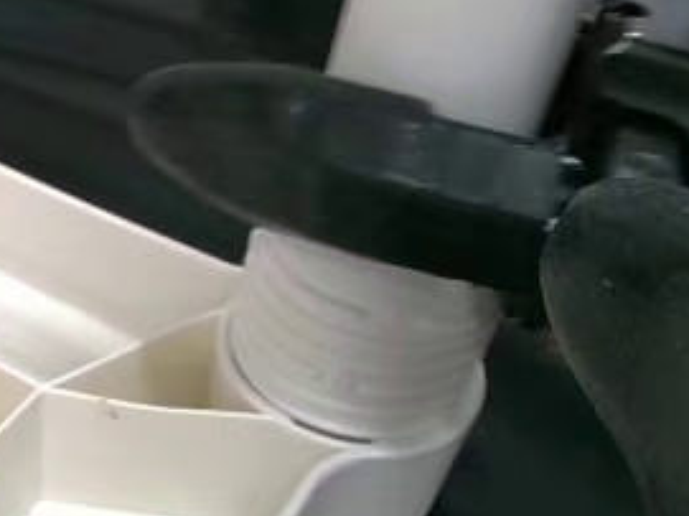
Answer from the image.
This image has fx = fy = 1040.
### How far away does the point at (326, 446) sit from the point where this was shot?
21.6 cm

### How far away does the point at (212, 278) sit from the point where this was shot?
24.9 cm

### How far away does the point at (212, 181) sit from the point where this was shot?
16.9 cm

